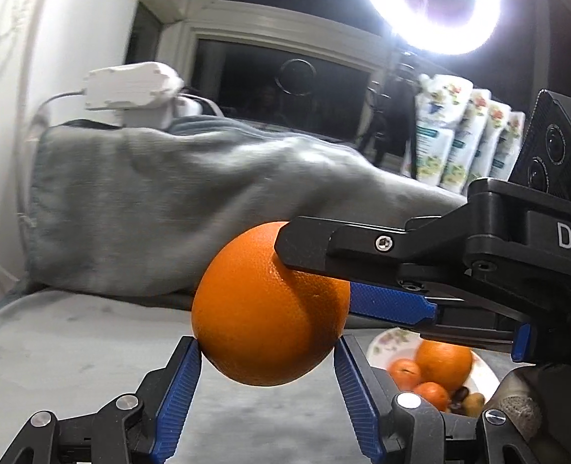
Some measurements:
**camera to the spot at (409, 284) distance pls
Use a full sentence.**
The camera is separated from the spot at (409, 284) by 8 centimetres.

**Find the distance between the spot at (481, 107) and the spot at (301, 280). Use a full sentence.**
A straight line from the spot at (481, 107) to the spot at (301, 280) would be 60 centimetres long.

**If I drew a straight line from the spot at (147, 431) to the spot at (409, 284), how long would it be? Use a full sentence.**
The estimated distance from the spot at (409, 284) to the spot at (147, 431) is 8 centimetres.

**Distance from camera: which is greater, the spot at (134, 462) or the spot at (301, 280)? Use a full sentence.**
Of the spot at (134, 462) and the spot at (301, 280), the more distant from the viewpoint is the spot at (301, 280).

